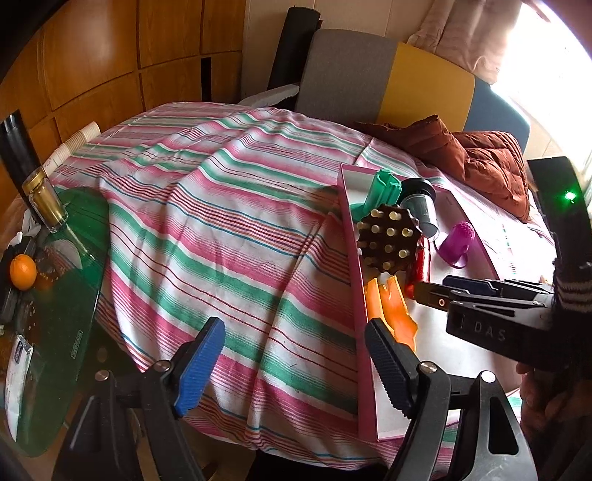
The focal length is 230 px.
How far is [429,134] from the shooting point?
0.356 metres

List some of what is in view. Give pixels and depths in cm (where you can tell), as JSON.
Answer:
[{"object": "green glass table", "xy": [56, 296]}, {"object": "orange", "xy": [23, 272]}, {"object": "bottle", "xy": [43, 200]}, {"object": "red cylinder", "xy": [420, 265], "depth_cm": 19.2}, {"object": "pink-rimmed white tray", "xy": [353, 259], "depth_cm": 19.0}, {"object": "chair", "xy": [370, 74], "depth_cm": 68.3}]

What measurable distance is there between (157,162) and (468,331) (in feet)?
1.456

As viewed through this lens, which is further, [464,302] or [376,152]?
[376,152]

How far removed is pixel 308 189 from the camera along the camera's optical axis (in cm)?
28.7

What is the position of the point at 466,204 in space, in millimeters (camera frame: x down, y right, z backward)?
(-107, 335, -339)

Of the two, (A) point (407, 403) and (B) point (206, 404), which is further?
(B) point (206, 404)

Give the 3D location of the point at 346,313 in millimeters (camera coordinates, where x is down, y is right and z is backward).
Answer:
(46, 44, -183)

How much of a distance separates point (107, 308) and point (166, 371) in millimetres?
165

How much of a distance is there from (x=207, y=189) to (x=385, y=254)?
0.229 metres

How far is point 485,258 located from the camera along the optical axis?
0.211 meters

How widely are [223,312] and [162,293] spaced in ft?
0.194

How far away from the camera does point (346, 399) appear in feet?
0.459

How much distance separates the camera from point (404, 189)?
238mm

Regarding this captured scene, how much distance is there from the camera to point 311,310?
0.182 m

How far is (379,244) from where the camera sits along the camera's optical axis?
18.8cm

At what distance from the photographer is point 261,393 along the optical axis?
0.449ft

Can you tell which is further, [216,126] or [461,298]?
[216,126]
